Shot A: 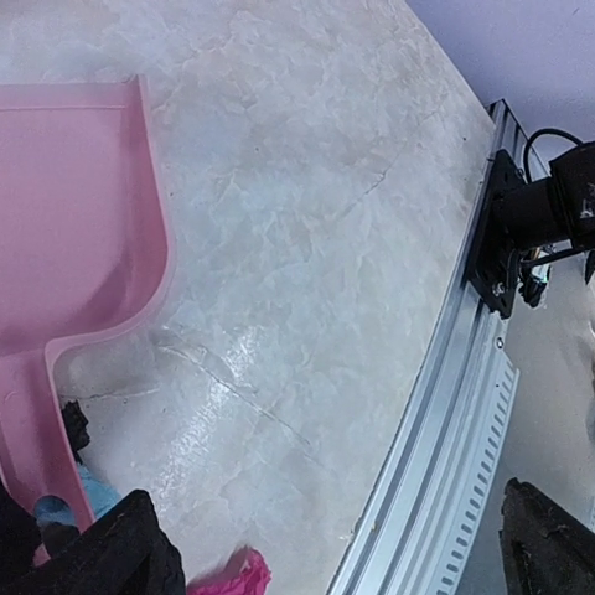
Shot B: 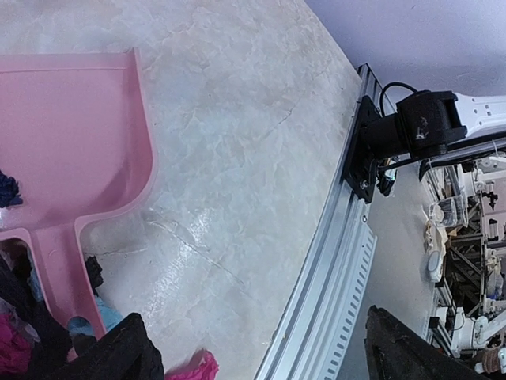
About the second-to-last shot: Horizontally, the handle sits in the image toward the left.
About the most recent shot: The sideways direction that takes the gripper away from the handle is right.
